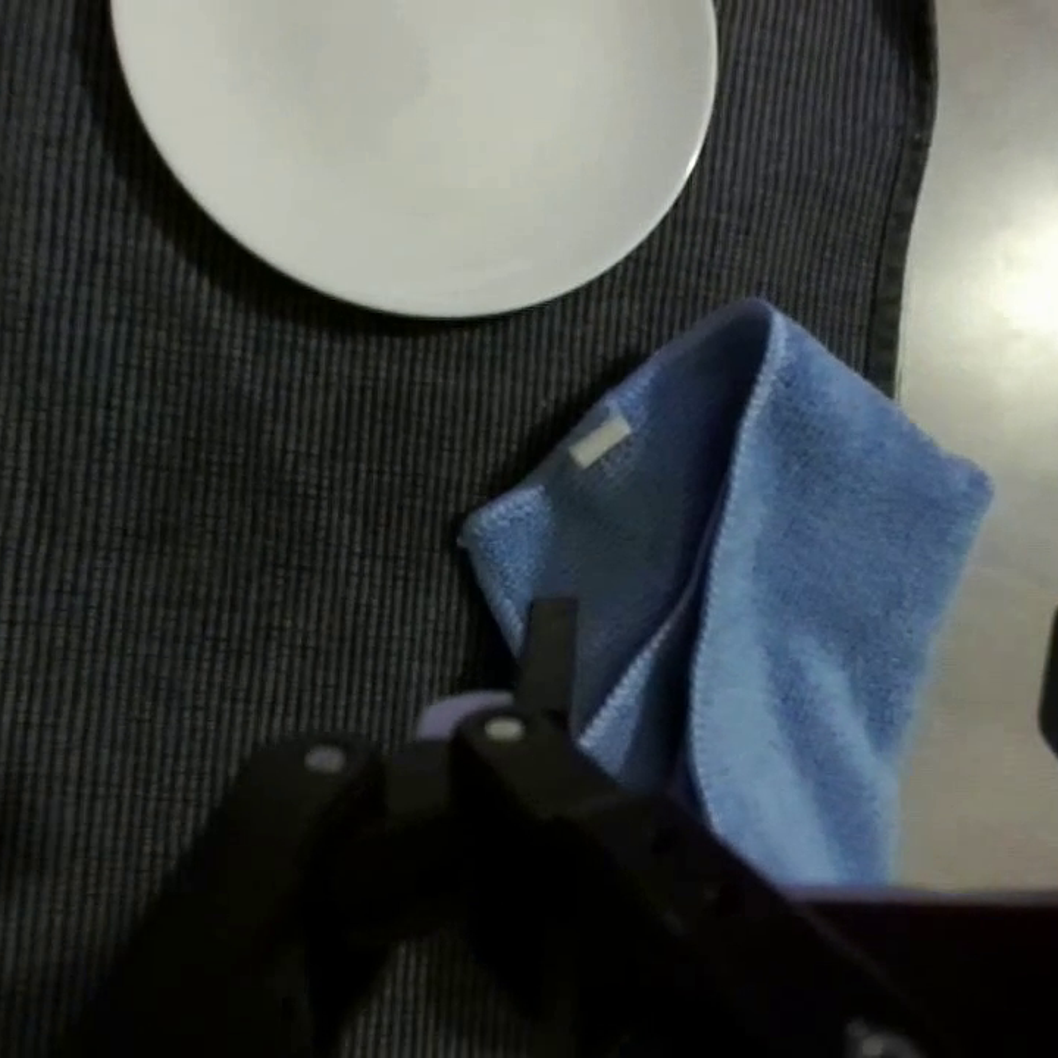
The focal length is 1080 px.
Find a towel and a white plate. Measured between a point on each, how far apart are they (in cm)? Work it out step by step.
Towel: pixel (819, 531), depth ≈ 28.3 cm
White plate: pixel (420, 146), depth ≈ 27.2 cm
Offset in the image plane ≈ 14.1 cm
Depth offset = 28.3 − 27.2 = 1.1 cm
Straight-line distance = √(offset in the image plane² + depth offset²) = √(14.1² + 1.1²) = 14.1 cm
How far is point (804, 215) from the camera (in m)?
0.300
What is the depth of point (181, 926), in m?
0.088
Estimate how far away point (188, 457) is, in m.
0.262
